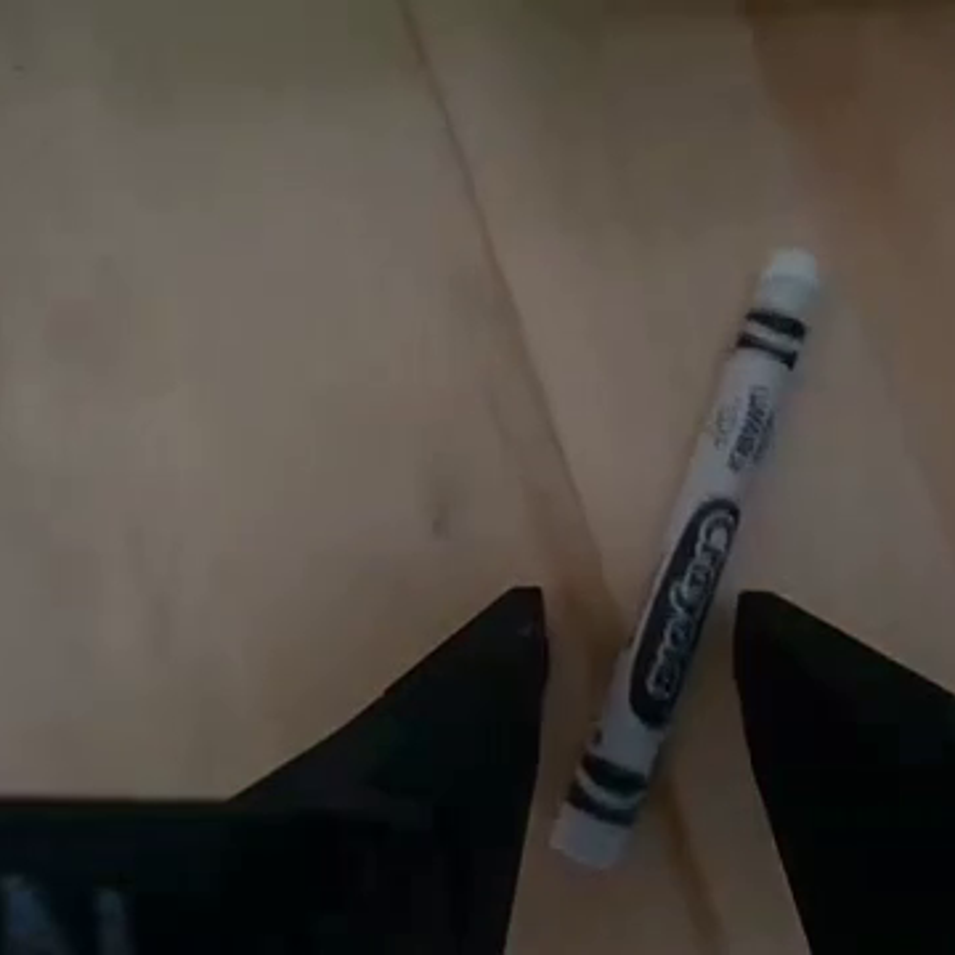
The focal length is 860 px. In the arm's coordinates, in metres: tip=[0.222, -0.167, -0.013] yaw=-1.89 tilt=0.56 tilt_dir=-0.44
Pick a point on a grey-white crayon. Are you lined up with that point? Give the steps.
Grey-white crayon: at (712, 542)
Where the gripper would land: (645, 635)
Gap right in the image ≈ 0.007 m
Gap up in the image ≈ 0.011 m
Image right, in the arm's axes = (cos(yaw), sin(yaw)) = (cos(-1.89), sin(-1.89)) = (-0.314, -0.949)
Image up, in the arm's axes = (-sin(yaw), cos(yaw)) = (0.949, -0.314)
Move = gap right × image right + gap up × image up = 0.007 × (-0.314, -0.949) + 0.011 × (0.949, -0.314) = (0.008, -0.010) m
Target = tip + move = (0.222, -0.167) + (0.008, -0.010) = (0.230, -0.177) m
Distance to move = √(0.008² + (-0.010)²) = 0.013 m
Lined up (within 0.02 m)? 0.013 < 0.02, so yes
